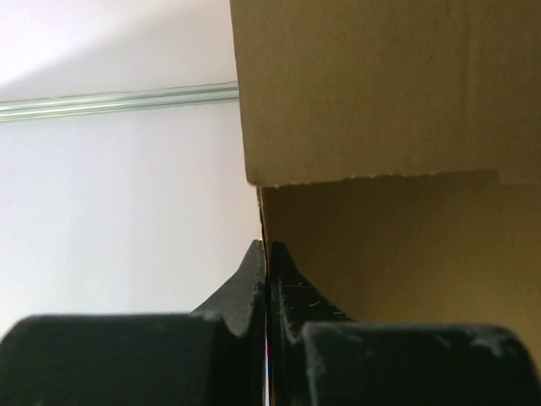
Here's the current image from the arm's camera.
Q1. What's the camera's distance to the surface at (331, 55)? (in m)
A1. approx. 0.080 meters

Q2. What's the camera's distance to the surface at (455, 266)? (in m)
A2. approx. 0.190 meters

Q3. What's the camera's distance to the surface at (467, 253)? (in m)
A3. approx. 0.190 meters

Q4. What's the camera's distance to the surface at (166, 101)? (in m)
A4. approx. 0.797 meters

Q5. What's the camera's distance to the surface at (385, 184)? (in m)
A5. approx. 0.181 meters

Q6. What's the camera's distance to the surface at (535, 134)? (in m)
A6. approx. 0.083 meters

